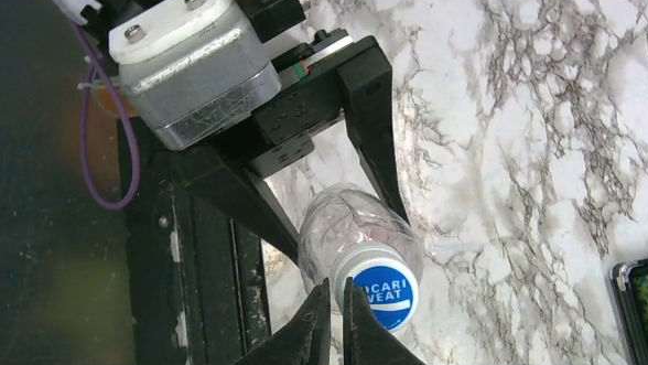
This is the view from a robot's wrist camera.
[request] Does the extended centerline of the gripper come within 3 cm of the bottle? (yes/no)
[reply] yes
[request] Moving forward 2 cm along where it's aimed, does the hand stay short of the bottle? (yes/no)
[reply] no
